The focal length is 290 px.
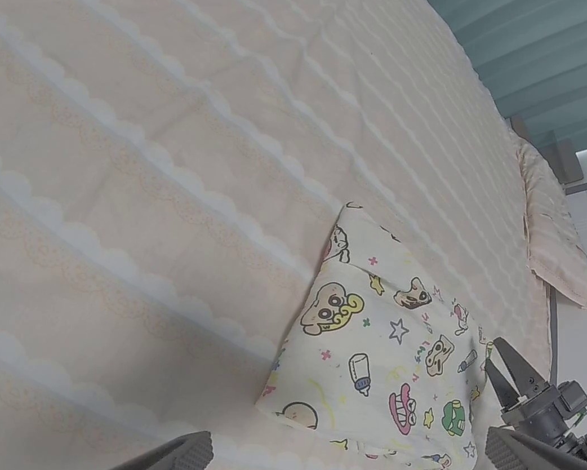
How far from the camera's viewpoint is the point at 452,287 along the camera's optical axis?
387 mm

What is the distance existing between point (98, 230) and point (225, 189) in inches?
3.75

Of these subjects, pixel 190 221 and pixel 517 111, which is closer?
pixel 190 221

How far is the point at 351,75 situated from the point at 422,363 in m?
0.373

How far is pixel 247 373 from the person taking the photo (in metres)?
0.193

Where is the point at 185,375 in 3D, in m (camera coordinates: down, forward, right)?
(0.087, 0.171, -0.072)

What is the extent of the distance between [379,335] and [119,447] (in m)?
0.205

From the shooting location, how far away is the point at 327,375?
19.4 cm

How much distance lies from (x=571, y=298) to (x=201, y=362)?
1.195m

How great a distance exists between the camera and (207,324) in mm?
190

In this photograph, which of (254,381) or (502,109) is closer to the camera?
(254,381)

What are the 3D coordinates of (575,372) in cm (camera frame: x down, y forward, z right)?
(43.3, 62.8, 95.9)

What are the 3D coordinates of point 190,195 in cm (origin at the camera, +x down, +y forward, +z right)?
(-3.0, 21.2, -7.5)

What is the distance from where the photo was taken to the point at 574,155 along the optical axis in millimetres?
1142

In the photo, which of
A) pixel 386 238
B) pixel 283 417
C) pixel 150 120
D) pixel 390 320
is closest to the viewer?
pixel 283 417

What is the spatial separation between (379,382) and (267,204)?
179mm

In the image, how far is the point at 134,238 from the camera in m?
0.182

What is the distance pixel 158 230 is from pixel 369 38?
47.8cm

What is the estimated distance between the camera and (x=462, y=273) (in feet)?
1.377

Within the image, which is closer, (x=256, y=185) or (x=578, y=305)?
(x=256, y=185)

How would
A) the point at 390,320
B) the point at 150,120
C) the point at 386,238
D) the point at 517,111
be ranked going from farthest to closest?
the point at 517,111 → the point at 386,238 → the point at 390,320 → the point at 150,120

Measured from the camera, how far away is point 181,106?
0.228 m

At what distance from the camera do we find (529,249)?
0.723 m
